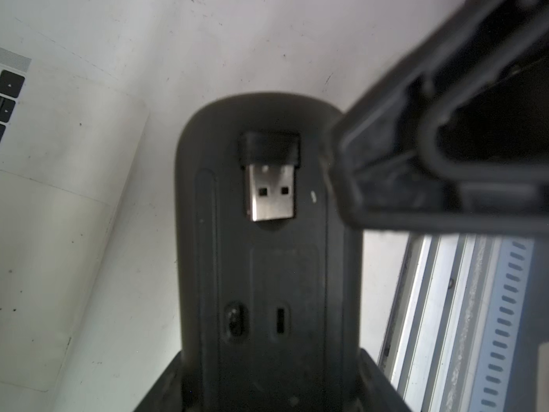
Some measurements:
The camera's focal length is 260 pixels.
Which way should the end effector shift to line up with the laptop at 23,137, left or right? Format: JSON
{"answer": "left"}

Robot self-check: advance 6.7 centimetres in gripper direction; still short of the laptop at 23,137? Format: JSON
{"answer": true}

